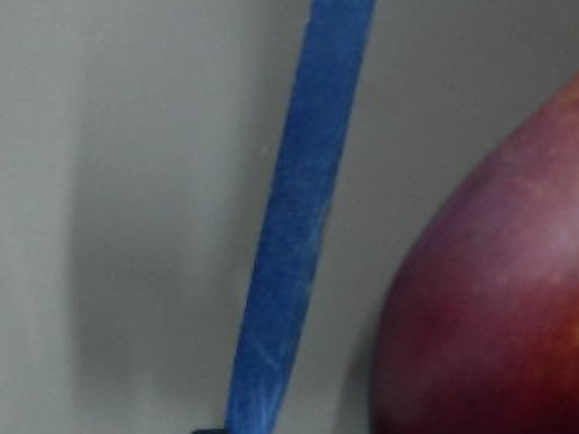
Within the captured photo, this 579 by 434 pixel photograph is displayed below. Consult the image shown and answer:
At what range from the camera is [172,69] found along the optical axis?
147 millimetres

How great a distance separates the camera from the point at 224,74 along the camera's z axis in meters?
0.147

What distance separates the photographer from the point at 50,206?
6.21 inches

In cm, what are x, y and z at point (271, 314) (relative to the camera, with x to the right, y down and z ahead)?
(-0.4, 2.0, 16.0)

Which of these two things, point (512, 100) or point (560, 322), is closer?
point (560, 322)

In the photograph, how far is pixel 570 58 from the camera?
13.8 cm

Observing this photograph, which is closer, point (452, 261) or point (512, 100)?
point (452, 261)

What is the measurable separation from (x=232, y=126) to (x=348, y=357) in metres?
0.054

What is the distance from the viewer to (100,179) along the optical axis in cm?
15.5

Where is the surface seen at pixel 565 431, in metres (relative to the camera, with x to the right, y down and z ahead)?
(0.036, 0.028, 0.095)

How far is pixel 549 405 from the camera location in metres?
0.095

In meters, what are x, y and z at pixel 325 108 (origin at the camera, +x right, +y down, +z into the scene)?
(0.007, -0.021, 0.146)

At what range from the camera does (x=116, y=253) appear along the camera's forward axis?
15.9cm

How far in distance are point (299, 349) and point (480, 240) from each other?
0.224ft

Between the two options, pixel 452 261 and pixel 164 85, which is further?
pixel 164 85

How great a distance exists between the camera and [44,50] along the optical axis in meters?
0.149

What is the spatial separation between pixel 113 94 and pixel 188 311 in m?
0.047

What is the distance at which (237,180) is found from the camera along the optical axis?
15.3 centimetres

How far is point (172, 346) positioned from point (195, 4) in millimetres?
71

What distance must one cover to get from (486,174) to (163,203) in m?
0.071

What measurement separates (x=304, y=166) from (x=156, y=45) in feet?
0.118
